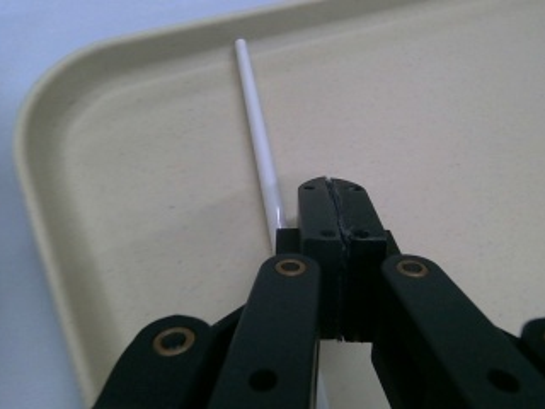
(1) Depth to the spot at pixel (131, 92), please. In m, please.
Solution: The camera is 0.119 m from the spot at pixel (131, 92).
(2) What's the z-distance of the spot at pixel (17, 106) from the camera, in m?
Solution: Estimated at 0.117 m.
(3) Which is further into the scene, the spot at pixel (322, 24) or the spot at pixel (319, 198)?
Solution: Looks like the spot at pixel (322, 24).
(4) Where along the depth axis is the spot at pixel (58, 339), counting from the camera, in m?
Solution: It's about 0.095 m away.
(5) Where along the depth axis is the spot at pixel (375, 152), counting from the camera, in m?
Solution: That's 0.126 m.
